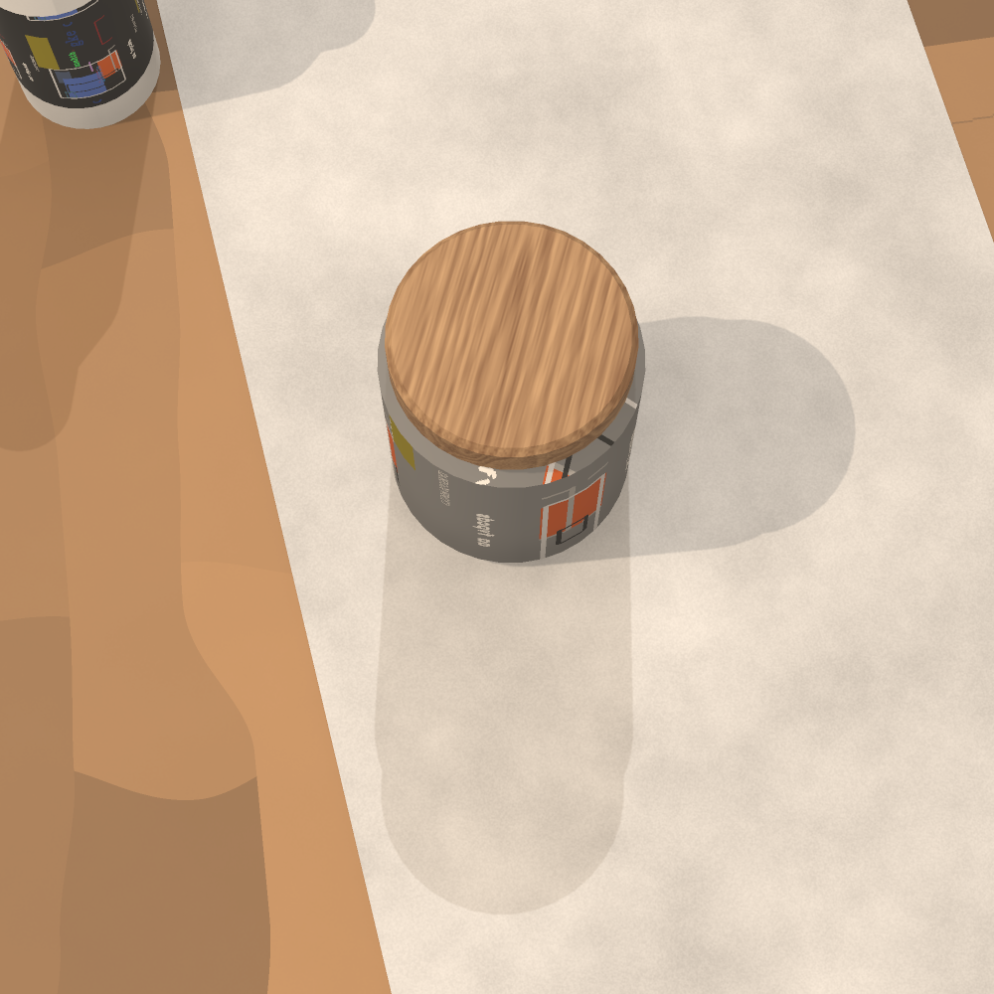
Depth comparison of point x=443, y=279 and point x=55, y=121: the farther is point x=55, y=121.
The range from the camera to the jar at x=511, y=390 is 22.7 inches.
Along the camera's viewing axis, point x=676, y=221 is 27.8 inches out.
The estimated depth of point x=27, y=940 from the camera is 25.1 inches.
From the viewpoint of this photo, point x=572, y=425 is 22.6 inches away.
